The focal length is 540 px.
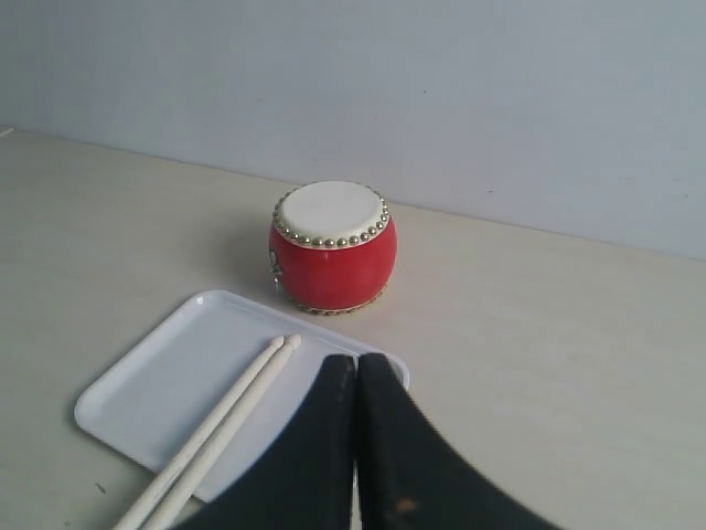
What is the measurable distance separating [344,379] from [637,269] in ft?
2.06

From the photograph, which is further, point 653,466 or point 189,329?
point 189,329

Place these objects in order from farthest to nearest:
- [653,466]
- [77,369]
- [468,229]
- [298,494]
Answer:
[468,229] → [77,369] → [653,466] → [298,494]

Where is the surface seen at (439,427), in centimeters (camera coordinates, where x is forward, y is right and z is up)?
(47.1, 7.6, -15.9)

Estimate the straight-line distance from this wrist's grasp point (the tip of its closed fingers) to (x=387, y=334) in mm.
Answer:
445

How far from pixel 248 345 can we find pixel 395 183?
12.09 inches

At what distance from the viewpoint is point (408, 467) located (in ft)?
0.24

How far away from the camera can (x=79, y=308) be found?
600 mm

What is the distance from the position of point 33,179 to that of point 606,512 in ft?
2.74

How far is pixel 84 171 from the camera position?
2.741ft

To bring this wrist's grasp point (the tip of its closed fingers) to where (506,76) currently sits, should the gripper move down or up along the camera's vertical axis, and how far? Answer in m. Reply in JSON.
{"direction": "up", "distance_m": 0.214}

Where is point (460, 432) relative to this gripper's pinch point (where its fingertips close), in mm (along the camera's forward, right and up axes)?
(348, 92, -128)

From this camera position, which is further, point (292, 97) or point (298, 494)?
point (292, 97)

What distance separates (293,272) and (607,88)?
0.37 m

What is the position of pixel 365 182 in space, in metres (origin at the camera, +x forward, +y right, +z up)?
(0.751, 0.020, 0.084)

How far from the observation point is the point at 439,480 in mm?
71

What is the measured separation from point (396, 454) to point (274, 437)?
41.8cm

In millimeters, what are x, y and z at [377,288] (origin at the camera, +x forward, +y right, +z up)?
(579, 28, -48)

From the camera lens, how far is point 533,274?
62.9 centimetres

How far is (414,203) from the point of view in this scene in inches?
29.24

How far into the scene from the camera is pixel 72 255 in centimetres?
67.4

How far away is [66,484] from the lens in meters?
0.44

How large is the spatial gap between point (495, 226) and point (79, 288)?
50.9cm

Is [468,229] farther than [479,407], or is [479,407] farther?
[468,229]

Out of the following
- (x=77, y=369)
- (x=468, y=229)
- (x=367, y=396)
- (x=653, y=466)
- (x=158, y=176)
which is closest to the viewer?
(x=367, y=396)

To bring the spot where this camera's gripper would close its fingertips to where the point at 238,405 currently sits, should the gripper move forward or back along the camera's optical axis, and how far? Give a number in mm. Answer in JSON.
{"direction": "forward", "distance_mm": 367}

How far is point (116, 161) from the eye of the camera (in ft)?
2.82
